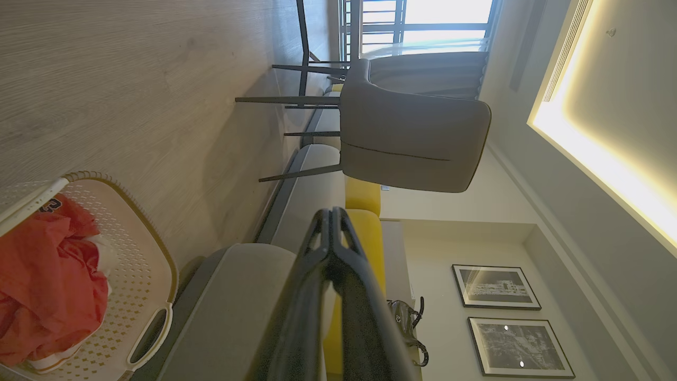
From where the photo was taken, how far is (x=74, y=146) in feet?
1.432

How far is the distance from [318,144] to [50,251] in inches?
63.33

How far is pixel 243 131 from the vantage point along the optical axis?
3.511 feet

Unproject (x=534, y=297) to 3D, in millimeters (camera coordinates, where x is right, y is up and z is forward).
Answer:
(1736, -1024, 2202)

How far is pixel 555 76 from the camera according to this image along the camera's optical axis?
2.380 metres

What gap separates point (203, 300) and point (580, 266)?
2806 mm

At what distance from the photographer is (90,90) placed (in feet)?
1.516

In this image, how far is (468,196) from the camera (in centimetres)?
285.8

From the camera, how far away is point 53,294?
0.320m

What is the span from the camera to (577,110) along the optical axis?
2.209 meters

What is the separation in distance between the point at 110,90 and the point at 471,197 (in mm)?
3074

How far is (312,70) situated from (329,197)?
0.680 m

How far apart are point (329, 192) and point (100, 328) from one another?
42.02 inches

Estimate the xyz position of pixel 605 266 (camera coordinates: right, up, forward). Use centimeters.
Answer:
(211.9, -68.2, 193.0)

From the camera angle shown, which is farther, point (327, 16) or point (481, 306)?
point (327, 16)

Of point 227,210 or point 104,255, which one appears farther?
point 227,210

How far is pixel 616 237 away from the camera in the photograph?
1.834 meters

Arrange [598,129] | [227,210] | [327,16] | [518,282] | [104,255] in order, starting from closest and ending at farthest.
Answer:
[104,255], [227,210], [598,129], [518,282], [327,16]

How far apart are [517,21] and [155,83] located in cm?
392.0

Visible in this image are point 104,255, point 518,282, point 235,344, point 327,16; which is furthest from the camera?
point 327,16

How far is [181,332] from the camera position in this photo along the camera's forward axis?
0.546m

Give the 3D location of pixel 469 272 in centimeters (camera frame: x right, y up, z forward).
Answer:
(125.9, -87.1, 242.1)
